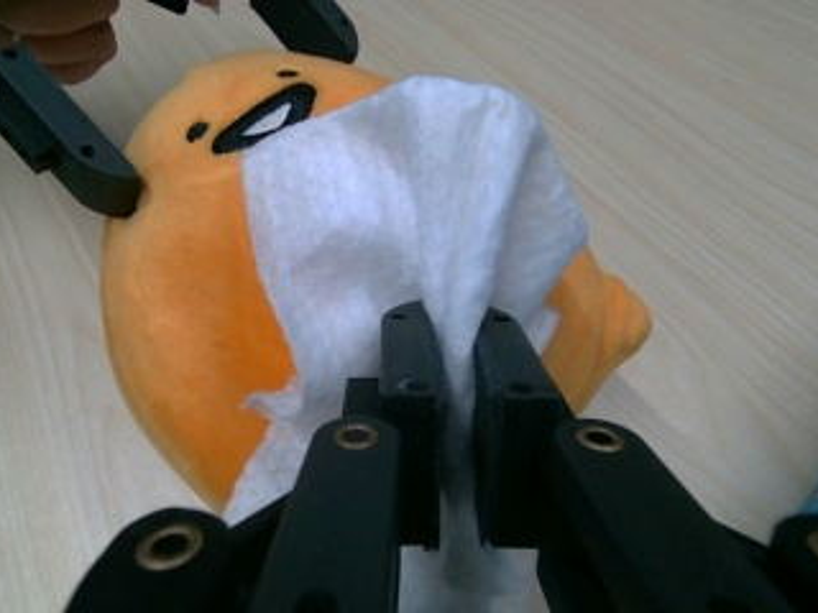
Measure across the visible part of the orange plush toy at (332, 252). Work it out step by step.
True size ≈ 10.2 cm
Edge pixels: (106, 315), (565, 189)
Size in the image = √((565 - 106)² + (315 - 189)²) = 476 px
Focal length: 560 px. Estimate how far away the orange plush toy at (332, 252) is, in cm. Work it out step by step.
Distance from the camera = focal length × true size / size in the image = 560 × 10.2 / 476 = 12.0 cm
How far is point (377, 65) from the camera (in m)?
0.316
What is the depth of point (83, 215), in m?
0.245
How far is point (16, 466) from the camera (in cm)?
17.9
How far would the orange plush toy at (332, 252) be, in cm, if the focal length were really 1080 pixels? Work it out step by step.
Distance from the camera = focal length × true size / size in the image = 1080 × 10.2 / 476 = 23.1 cm
